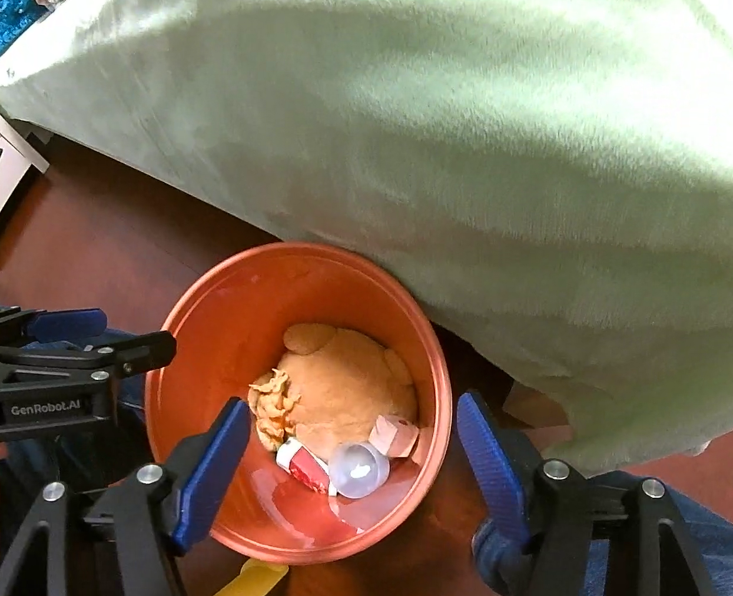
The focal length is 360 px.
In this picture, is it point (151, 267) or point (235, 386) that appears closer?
point (235, 386)

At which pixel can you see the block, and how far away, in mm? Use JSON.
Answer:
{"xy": [394, 434], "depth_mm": 360}

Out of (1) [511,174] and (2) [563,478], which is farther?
(1) [511,174]

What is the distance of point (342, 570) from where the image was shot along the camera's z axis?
0.410 metres

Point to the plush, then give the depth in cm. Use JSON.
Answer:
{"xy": [344, 378], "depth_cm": 38.7}

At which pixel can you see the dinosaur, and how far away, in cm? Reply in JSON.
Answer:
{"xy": [272, 406], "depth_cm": 37.4}

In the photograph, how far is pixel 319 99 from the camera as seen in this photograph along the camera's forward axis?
13.5 centimetres

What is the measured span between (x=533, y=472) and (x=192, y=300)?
28.3 centimetres

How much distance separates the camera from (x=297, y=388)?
1.280 ft

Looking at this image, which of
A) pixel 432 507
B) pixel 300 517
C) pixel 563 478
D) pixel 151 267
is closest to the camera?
pixel 563 478

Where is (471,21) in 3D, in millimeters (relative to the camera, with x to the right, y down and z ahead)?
(31, -80, 79)

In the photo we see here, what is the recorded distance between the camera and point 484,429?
0.091 metres

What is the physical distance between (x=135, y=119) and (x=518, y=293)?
0.339 metres

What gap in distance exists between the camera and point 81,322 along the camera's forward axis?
18.1 centimetres

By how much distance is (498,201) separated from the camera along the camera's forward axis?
0.381ft

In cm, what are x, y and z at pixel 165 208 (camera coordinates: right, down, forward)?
(-46.3, -21.3, 73.2)

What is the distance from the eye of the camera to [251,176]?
9.15 inches

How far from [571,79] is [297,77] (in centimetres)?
10.8

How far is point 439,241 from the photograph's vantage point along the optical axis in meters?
0.168

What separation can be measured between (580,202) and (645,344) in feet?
0.261
